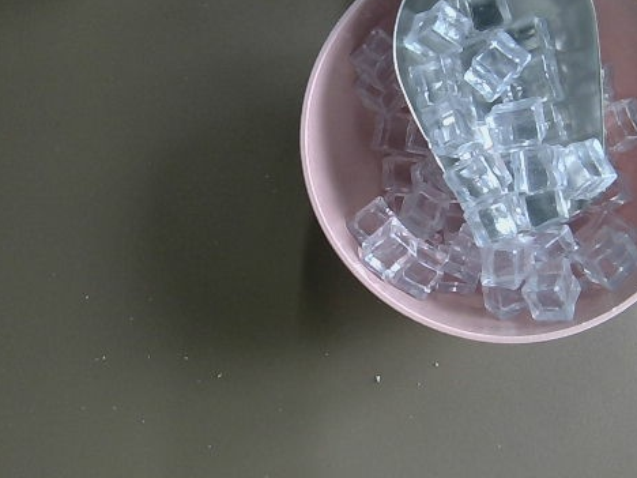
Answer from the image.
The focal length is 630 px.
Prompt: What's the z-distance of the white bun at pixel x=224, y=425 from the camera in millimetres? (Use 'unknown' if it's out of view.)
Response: unknown

Prompt: Let me check the distance from the point at x=587, y=123 to the point at x=253, y=67. In millimetres, please.
Response: 212

Prompt: Can you see the scoop?
Response: Yes.

